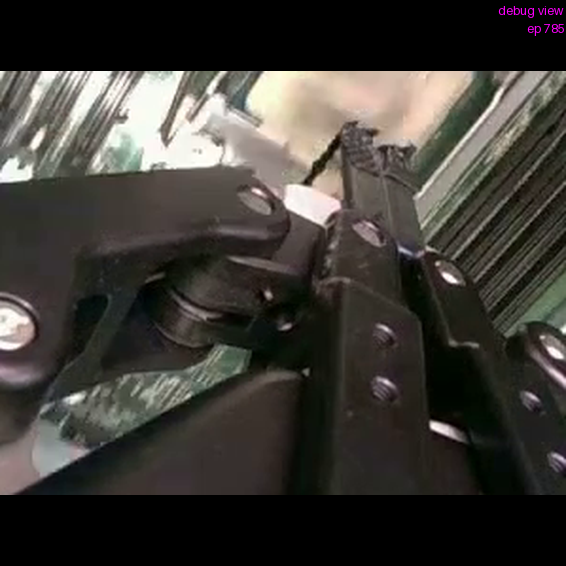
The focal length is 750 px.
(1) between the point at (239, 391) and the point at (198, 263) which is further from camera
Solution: the point at (198, 263)
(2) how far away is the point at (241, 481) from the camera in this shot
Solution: about 7.3cm
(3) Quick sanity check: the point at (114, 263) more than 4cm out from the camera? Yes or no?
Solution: yes
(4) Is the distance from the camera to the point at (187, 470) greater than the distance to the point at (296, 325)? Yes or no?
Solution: no
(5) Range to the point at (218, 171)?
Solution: about 11.8cm
